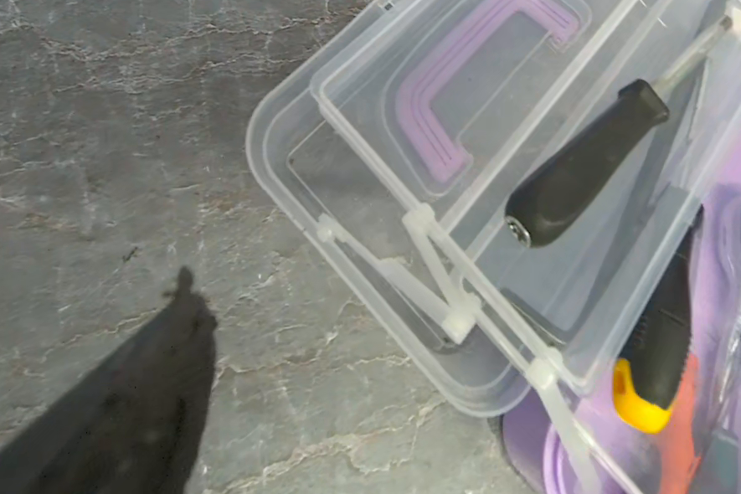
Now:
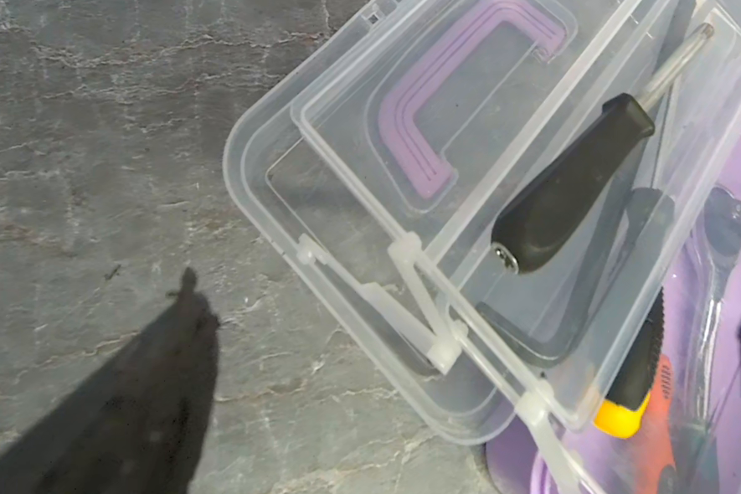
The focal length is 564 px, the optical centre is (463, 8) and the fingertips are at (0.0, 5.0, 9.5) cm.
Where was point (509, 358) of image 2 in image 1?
[522, 329]
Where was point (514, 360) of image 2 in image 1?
[527, 330]
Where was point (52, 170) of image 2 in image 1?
[67, 159]
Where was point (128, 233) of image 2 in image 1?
[143, 216]
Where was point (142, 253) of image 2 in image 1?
[158, 235]
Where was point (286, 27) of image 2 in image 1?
[287, 13]
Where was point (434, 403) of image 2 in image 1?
[448, 375]
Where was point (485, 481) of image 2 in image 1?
[499, 448]
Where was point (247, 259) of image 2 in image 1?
[259, 237]
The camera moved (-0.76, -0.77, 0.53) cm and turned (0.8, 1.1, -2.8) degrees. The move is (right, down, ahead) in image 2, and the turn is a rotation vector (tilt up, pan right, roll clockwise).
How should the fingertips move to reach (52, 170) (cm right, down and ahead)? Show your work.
Same point in image 1: (67, 159)
Lens distortion: small
With the camera's turn undone = (67, 159) rotated by (-0.8, -1.1, 2.8) degrees = (42, 149)
Shift in y = 149 - 170 = -21 px
Pixels from centre = 149 - 8 = 141 px
Depth = (focal length * move down - pixels from centre * move ahead) / shift = (564 * (-0.77) - 141 * 0.53) / (-21) = (-434.28 - 74.73) / (-21) = -509.01 / (-21) = 24.2 cm
Right of the camera ≈ -17.7 cm
Down from the camera ≈ 6.5 cm
Offset = (right, down, depth) - fingertips = (-17.7, 6.5, 24.2) - (0.0, 5.0, 9.5) = (-17.7, 1.5, 14.7) cm
Would closing now pinch that exact spot? no
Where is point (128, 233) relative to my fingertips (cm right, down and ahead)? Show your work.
Same point in image 1: (143, 216)
Lens distortion: small
With the camera's turn undone = (143, 216) rotated by (-0.8, -1.1, 2.8) degrees = (117, 211)
Shift in y = 211 - 233 = -22 px
Pixels from centre = 211 - 8 = 203 px
Depth = (focal length * move down - pixels from centre * move ahead) / shift = (564 * (-0.77) - 203 * 0.53) / (-22) = (-434.28 - 107.59) / (-22) = -541.87 / (-22) = 24.6 cm
Right of the camera ≈ -14.7 cm
Down from the camera ≈ 9.2 cm
Offset = (right, down, depth) - fingertips = (-14.7, 9.2, 24.6) - (0.0, 5.0, 9.5) = (-14.7, 4.2, 15.1) cm
Would closing now pinch that exact spot? no
